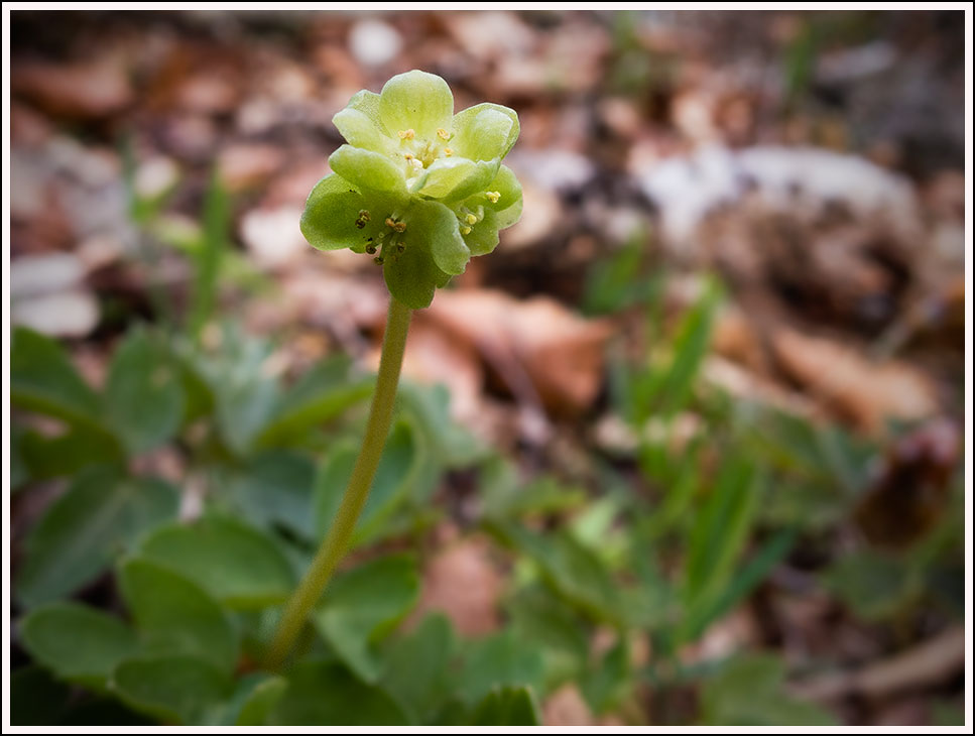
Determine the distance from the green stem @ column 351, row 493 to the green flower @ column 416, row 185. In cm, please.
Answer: About 1.7 cm.
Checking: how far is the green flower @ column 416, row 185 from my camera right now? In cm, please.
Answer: About 6.3 cm.
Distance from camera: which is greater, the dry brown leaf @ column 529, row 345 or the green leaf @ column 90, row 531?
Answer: The dry brown leaf.
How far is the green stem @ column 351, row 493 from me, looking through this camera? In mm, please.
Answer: About 68 mm.
